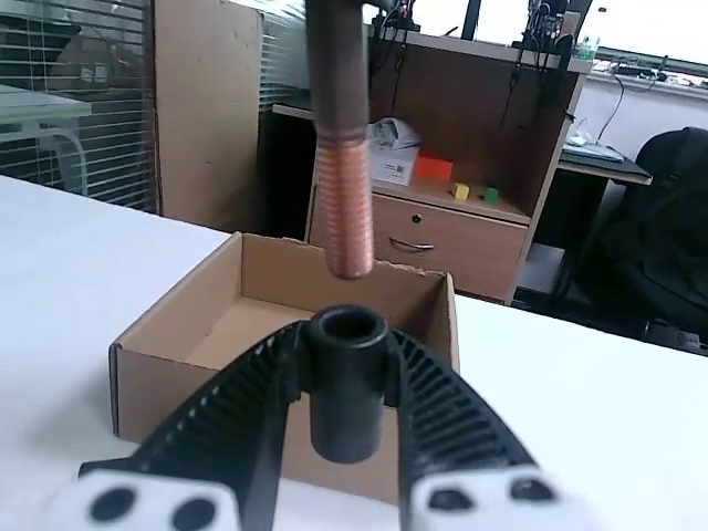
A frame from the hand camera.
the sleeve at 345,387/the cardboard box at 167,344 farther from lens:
the cardboard box
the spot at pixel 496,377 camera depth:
0.314 metres
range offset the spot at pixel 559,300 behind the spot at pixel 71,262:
1.235 metres
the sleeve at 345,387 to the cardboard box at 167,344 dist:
0.163 metres
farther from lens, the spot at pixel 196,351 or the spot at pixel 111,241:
the spot at pixel 111,241
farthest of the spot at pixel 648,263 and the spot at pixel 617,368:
the spot at pixel 648,263
